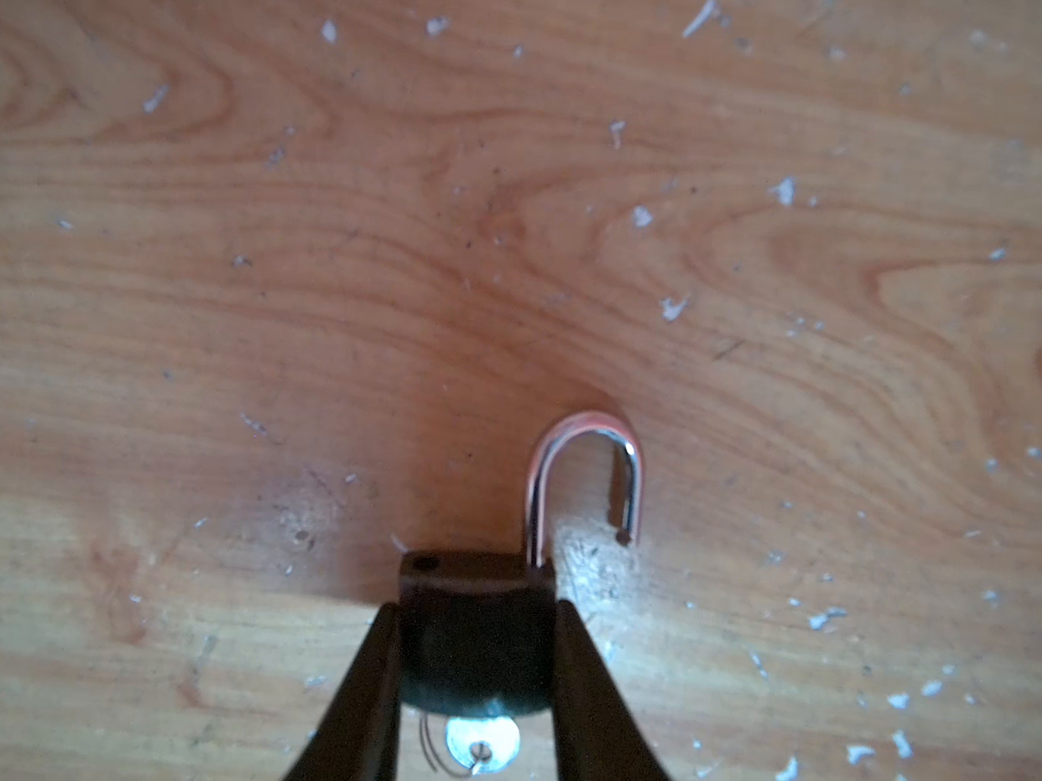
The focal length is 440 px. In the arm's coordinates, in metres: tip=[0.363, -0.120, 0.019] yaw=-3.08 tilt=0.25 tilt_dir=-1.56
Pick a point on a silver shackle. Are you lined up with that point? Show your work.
Silver shackle: pixel (589, 421)
Going straight down, the gripper lands at: (468, 629)
Gap right in the image ≈ 0.026 m
Gap up in the image ≈ 0.042 m
Image right, in the arm's axes = (cos(yaw), sin(yaw)) = (cos(-3.08), sin(-3.08)) = (-0.998, -0.062)
Image up, in the arm's axes = (-sin(yaw), cos(yaw)) = (0.062, -0.998)
Move = gap right × image right + gap up × image up = 0.026 × (-0.998, -0.062) + 0.042 × (0.062, -0.998) = (-0.023, -0.044) m
Goal = tip + move = (0.363, -0.120) + (-0.023, -0.044) = (0.340, -0.164) m
Distance to move = √((-0.023)² + (-0.044)²) = 0.050 m
Lined up (within 0.02 m)? 0.050 ≥ 0.02, so no
